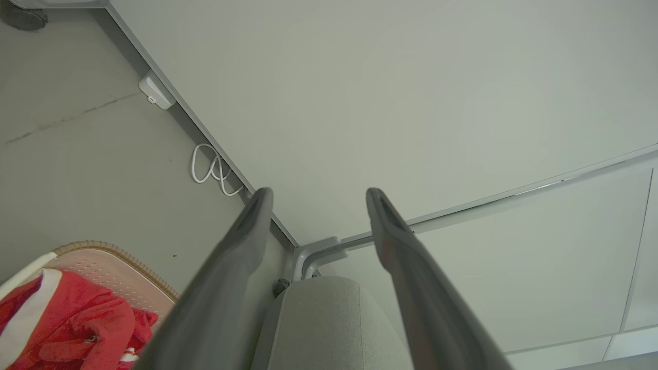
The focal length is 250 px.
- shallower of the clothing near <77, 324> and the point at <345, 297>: the clothing near <77, 324>
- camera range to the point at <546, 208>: 789 millimeters
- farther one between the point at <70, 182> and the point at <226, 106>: the point at <226, 106>
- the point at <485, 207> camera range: 813 millimeters
